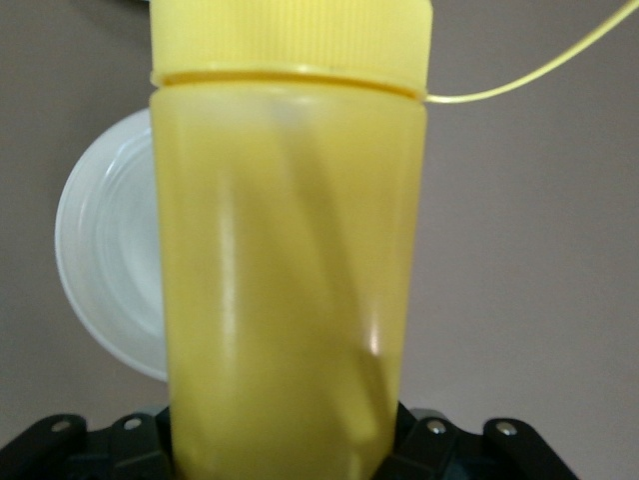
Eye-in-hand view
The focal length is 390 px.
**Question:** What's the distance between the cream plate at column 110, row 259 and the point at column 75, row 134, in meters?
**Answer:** ~0.089m

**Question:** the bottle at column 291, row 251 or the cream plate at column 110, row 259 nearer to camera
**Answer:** The bottle

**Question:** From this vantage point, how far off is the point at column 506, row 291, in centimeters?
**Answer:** ~31.7cm

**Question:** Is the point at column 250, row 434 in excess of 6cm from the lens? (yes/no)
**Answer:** Yes

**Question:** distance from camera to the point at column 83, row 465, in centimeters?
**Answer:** ~9.5cm

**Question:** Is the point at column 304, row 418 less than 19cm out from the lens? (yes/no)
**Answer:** Yes

